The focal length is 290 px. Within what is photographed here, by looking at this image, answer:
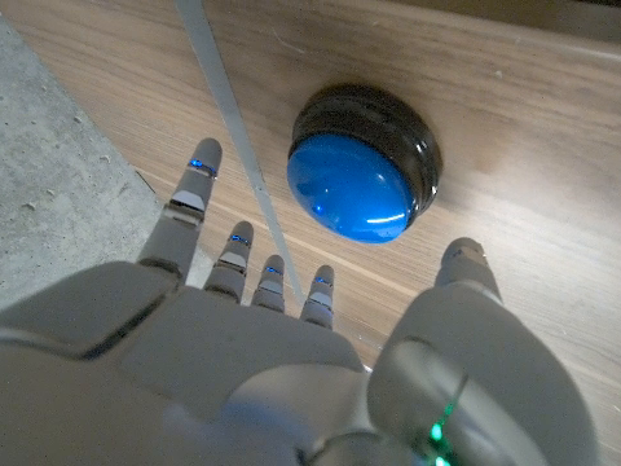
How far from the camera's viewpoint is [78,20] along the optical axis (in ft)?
0.667

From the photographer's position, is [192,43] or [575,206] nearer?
[575,206]

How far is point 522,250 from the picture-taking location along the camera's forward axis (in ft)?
0.532

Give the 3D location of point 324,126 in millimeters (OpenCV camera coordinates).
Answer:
(7, -46, 136)

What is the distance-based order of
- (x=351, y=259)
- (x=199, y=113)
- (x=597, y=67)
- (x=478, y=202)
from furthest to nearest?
(x=351, y=259) → (x=199, y=113) → (x=478, y=202) → (x=597, y=67)

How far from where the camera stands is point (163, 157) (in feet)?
1.022

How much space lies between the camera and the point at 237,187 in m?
0.280

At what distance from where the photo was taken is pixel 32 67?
0.275m

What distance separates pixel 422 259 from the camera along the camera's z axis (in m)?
0.220

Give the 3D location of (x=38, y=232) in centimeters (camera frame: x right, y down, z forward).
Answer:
(-29.2, 0.0, 32.3)

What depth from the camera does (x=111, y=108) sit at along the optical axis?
0.281 meters

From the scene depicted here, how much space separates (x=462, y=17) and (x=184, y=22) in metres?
0.139

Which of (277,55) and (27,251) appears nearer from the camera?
(277,55)

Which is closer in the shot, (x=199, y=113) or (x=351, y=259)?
(x=199, y=113)

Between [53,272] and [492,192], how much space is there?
17.69 inches

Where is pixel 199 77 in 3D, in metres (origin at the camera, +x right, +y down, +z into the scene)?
(-0.069, -0.090, 0.186)

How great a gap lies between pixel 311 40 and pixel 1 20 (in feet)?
0.949

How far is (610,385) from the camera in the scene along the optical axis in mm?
224

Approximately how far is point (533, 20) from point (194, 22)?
153mm

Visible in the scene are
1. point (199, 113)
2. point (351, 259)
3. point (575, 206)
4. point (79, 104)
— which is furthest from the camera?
point (79, 104)

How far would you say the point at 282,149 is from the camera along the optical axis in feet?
0.660

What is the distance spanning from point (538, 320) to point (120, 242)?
1.597 feet

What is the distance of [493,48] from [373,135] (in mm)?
49
